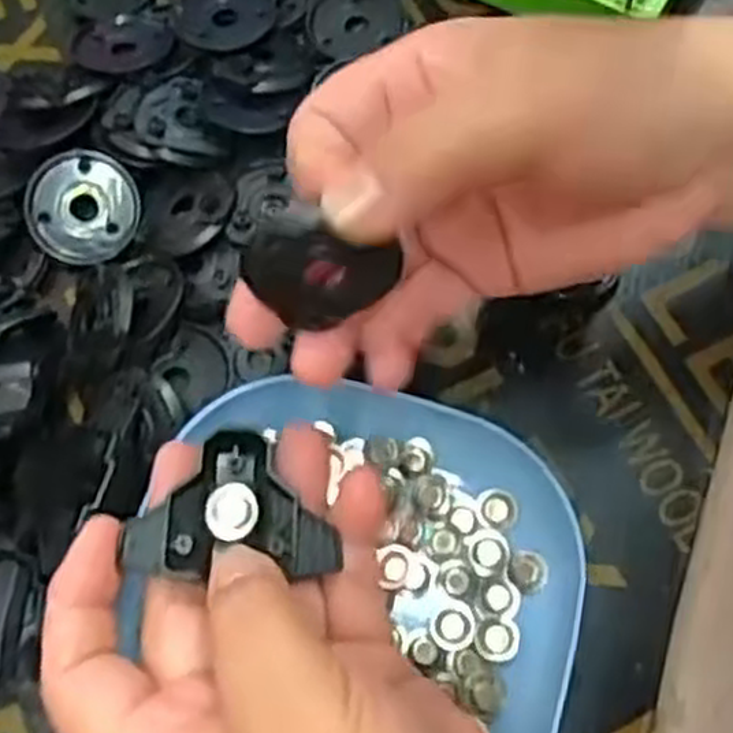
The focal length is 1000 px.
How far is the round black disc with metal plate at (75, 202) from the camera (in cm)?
39.1
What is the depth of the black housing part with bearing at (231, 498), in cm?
28.6
